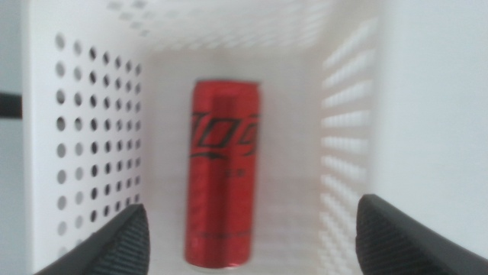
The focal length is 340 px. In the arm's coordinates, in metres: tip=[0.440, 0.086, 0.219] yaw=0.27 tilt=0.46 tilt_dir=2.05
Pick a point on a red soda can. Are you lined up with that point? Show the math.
Red soda can: pixel (223, 190)
Where the gripper would land: (273, 186)
Gap right in the image ≈ -0.031 m
Gap up in the image ≈ 0.002 m
Image right, in the arm's axes = (cos(yaw), sin(yaw)) = (cos(0.27), sin(0.27)) = (0.964, 0.267)
Image up, in the arm's axes = (-sin(yaw), cos(yaw)) = (-0.267, 0.964)
Move = gap right · image right + gap up · image up = -0.031 · (0.964, 0.267) + 0.002 · (-0.267, 0.964) = (-0.030, -0.006) m
New position = tip + move = (0.440, 0.086) + (-0.030, -0.006) = (0.410, 0.080) m
Distance to move = √((-0.030)² + (-0.006)²) = 0.031 m
Lined up (within 0.02 m)? 0.031 ≥ 0.02, so no
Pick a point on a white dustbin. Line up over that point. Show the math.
White dustbin: pixel (347, 114)
Where the gripper would land: (273, 186)
Gap right in the image ≈ 0.053 m
Gap up in the image ≈ 0.048 m
Image right, in the arm's axes = (cos(yaw), sin(yaw)) = (cos(0.27), sin(0.27)) = (0.964, 0.267)
Image up, in the arm's axes = (-sin(yaw), cos(yaw)) = (-0.267, 0.964)
Move = gap right · image right + gap up · image up = 0.053 · (0.964, 0.267) + 0.048 · (-0.267, 0.964) = (0.038, 0.060) m
New position = tip + move = (0.440, 0.086) + (0.038, 0.060) = (0.478, 0.146) m
Distance to move = √(0.038² + 0.060²) = 0.071 m
Already lined up (within 0.02 m)? 0.071 ≥ 0.02, so no
